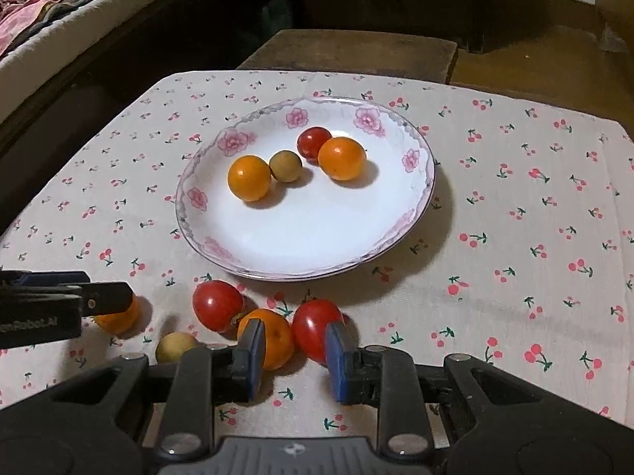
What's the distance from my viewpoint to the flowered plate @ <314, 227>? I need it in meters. The flowered plate @ <314, 227> sits about 0.273 m away.
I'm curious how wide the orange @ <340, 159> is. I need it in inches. 1.4 in or so.
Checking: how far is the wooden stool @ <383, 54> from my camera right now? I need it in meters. Looks like 0.453 m.
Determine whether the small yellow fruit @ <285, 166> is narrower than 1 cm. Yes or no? no
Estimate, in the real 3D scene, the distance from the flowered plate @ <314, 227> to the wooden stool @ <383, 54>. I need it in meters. 0.311 m
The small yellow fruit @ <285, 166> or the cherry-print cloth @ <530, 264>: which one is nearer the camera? Looks like the cherry-print cloth.
